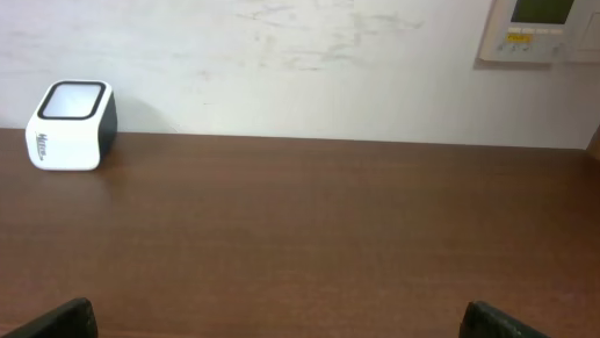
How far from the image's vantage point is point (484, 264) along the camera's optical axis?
15.04 inches

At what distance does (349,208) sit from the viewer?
0.45 m

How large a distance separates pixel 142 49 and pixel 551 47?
613 mm

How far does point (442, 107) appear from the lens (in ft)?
2.05

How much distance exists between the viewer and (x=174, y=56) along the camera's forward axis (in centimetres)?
55.7

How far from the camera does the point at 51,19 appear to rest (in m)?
0.52

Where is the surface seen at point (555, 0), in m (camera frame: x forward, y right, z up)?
(0.560, 0.360, 0.238)

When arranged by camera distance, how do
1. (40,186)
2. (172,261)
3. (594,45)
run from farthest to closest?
(594,45)
(40,186)
(172,261)

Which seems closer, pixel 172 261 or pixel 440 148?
pixel 172 261

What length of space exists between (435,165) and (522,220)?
14.8 centimetres

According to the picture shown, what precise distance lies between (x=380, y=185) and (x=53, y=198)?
15.95 inches

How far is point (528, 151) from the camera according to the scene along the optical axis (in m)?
0.65

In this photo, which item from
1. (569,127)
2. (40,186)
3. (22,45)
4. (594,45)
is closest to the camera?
(40,186)

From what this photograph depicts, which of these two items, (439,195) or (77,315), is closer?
(77,315)

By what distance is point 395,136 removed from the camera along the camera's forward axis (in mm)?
645

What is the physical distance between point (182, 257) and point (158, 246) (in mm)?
31

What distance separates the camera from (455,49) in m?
0.58

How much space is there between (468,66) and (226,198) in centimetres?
42.1

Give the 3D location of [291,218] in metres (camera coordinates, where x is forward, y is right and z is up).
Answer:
(0.423, -0.010, -0.056)

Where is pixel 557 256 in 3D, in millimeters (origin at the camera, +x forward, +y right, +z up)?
(405, 268, -91)

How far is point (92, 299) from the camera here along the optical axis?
0.30 meters

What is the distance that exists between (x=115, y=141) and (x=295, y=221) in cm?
33.7

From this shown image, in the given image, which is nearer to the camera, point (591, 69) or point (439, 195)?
point (439, 195)
